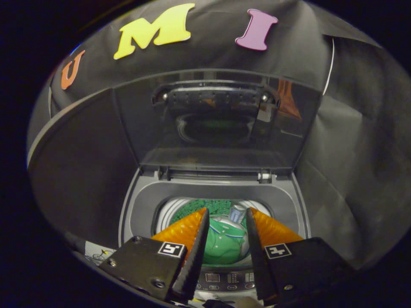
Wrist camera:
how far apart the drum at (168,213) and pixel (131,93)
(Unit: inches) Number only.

11.6

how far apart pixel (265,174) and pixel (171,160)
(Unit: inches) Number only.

7.7

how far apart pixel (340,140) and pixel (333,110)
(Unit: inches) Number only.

5.8

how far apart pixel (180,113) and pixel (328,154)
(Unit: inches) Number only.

22.4

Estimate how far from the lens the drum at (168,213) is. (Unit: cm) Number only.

28.7

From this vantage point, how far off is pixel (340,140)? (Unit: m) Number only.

0.336

